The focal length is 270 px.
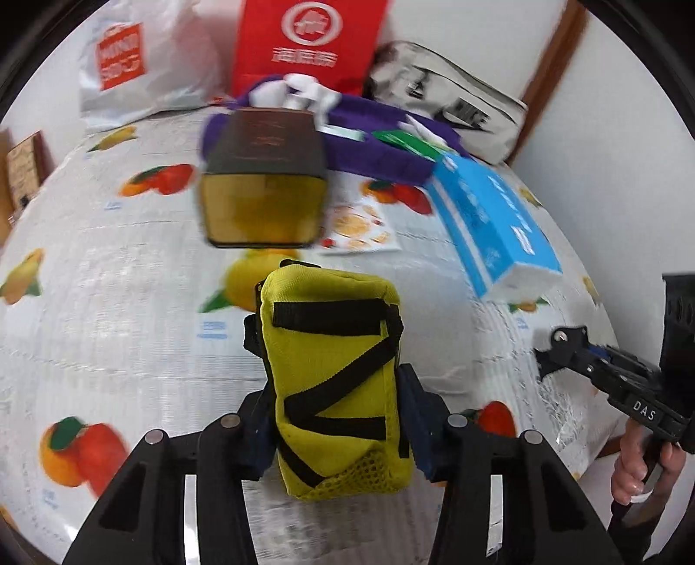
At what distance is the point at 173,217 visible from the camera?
17.4 cm

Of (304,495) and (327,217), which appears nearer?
(304,495)

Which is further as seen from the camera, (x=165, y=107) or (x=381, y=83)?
(x=381, y=83)

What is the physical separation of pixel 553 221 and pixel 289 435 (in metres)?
0.602

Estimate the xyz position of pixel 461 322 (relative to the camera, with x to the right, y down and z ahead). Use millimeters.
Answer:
(90, 15, 189)

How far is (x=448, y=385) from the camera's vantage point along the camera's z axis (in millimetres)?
158

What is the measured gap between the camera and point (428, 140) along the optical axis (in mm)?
338

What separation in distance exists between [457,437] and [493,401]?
0.400ft

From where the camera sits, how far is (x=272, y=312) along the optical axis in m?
0.098

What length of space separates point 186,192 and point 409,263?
0.662ft

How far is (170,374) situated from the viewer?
0.118 meters

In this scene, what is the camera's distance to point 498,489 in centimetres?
12.3

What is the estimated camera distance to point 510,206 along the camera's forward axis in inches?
7.97

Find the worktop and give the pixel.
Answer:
(108, 304)

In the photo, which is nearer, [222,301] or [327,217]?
[222,301]

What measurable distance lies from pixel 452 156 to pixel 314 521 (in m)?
0.325

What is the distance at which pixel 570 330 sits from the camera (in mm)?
157

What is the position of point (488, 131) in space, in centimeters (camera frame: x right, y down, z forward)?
(28.8, -33.7, 39.1)

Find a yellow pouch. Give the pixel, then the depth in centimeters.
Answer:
[336,383], 9.3 centimeters
